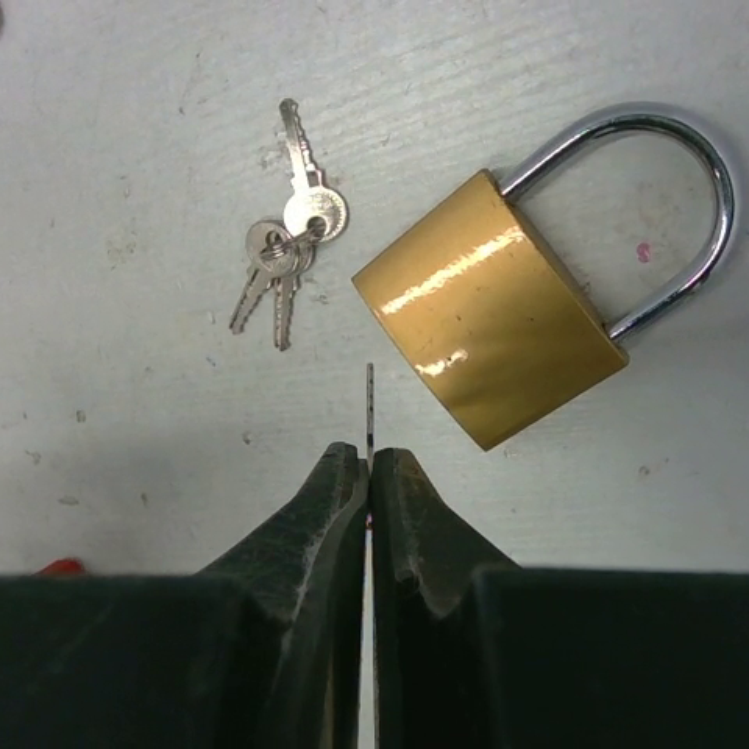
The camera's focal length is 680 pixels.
<question>real length of the brass padlock seen at (490, 320) in centimetres?</question>
<answer>9.7</answer>
<question>How far should the jaws open to grab the brass padlock seen at (490, 320) in centimetres?</question>
<answer>5.5</answer>
<question>How far is the key seen at (315, 202) from the brass padlock seen at (490, 320) in centimetres?</question>
<answer>6.7</answer>
